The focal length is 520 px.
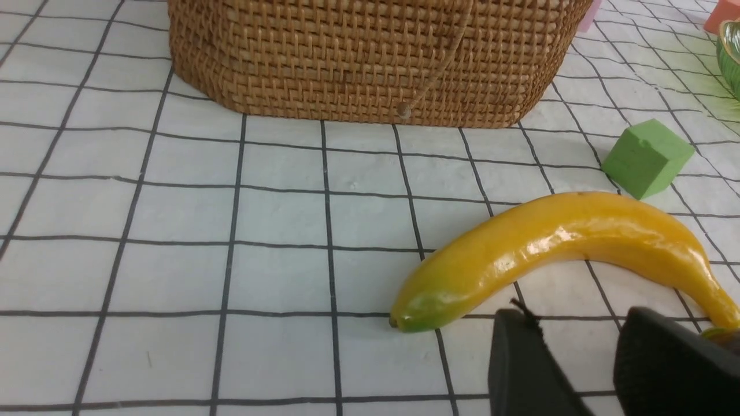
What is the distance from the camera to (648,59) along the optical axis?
496 millimetres

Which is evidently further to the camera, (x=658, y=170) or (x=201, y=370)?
(x=658, y=170)

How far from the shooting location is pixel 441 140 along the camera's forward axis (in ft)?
1.143

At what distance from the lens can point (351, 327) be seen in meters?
0.238

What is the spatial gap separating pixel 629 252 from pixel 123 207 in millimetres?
262

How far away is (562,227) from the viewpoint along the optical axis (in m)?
0.262

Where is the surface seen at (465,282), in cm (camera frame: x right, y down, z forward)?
(4.2, 3.0, 23.3)

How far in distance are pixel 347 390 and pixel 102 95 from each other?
0.763 ft

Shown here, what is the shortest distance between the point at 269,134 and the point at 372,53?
79mm

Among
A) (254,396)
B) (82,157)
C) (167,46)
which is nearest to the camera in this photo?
(254,396)

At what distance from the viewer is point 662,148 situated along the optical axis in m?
0.325

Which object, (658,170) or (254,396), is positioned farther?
(658,170)

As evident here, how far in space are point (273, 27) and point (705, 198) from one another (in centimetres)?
30.4

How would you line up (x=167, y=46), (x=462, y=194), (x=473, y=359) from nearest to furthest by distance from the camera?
1. (x=473, y=359)
2. (x=462, y=194)
3. (x=167, y=46)

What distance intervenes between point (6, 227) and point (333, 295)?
0.505 feet

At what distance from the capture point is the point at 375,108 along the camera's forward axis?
338 millimetres

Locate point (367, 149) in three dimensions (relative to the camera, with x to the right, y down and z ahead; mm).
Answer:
(-3, -41, 328)

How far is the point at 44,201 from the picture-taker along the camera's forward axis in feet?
0.838

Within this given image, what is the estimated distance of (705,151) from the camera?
1.310 ft

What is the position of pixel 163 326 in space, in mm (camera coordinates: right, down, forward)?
(-88, 48, 222)

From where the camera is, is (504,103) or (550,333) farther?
(504,103)

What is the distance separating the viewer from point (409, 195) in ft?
1.005

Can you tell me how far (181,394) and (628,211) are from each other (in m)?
0.231
